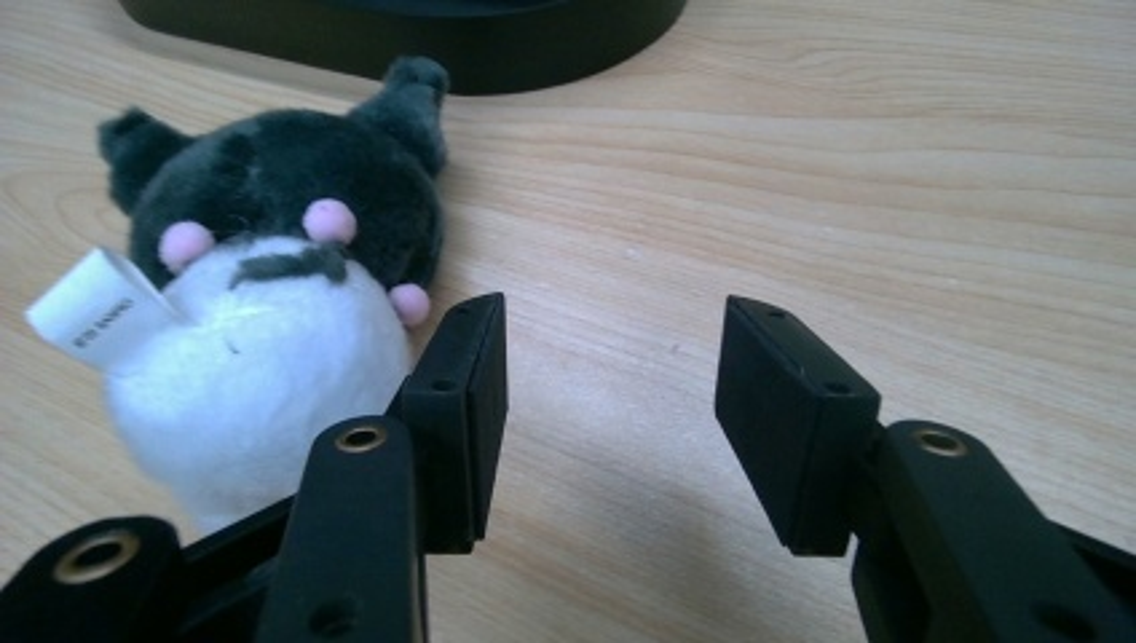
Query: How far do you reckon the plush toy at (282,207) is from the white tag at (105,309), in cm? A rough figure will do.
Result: Roughly 4 cm.
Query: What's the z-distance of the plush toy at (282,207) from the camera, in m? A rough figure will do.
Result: The depth is 0.12 m.
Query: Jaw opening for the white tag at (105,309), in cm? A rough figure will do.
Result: About 2 cm.
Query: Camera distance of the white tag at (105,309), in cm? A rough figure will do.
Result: It's roughly 9 cm from the lens.
